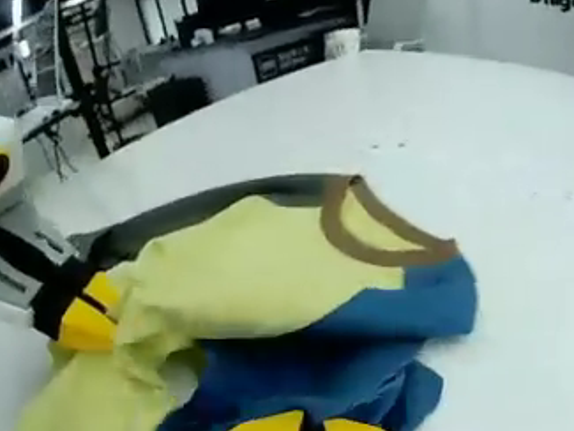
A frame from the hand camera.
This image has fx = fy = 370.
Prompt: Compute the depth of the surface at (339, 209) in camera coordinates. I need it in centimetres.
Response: Around 34.5 centimeters

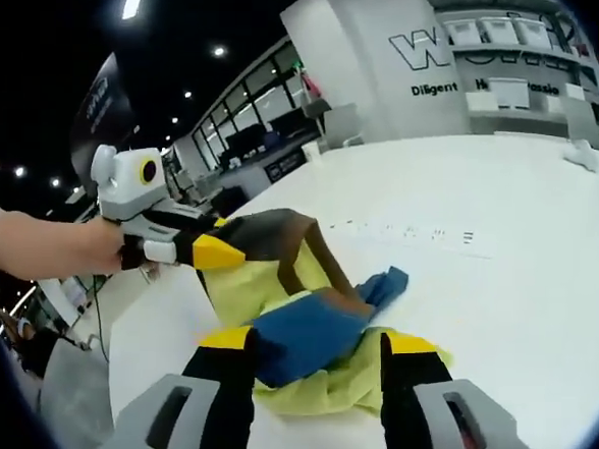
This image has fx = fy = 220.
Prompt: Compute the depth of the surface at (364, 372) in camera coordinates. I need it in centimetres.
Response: Around 12.4 centimeters

